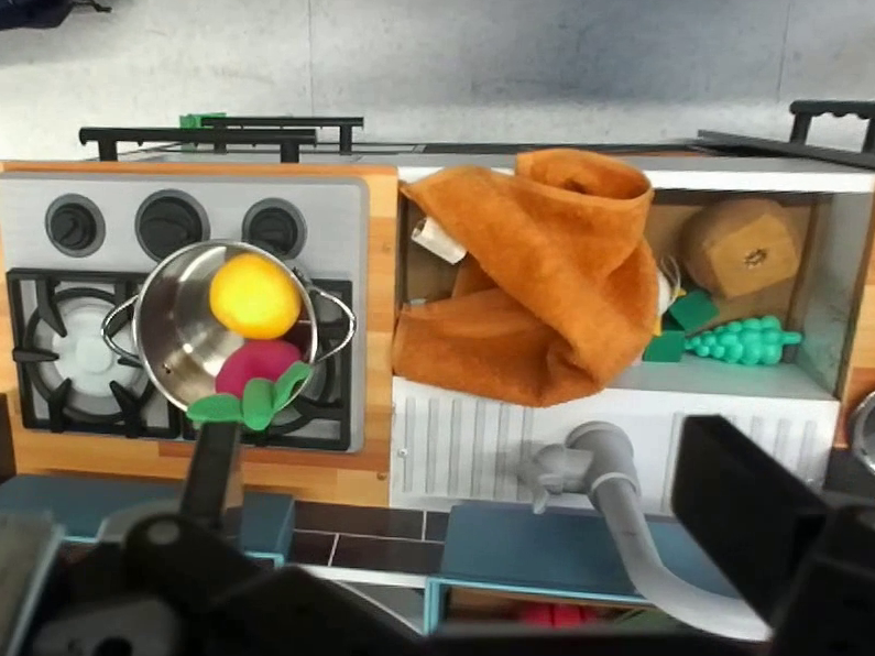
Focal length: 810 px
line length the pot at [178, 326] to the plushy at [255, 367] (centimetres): 7.5
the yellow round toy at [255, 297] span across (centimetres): 6.2
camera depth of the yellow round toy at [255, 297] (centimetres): 53.3
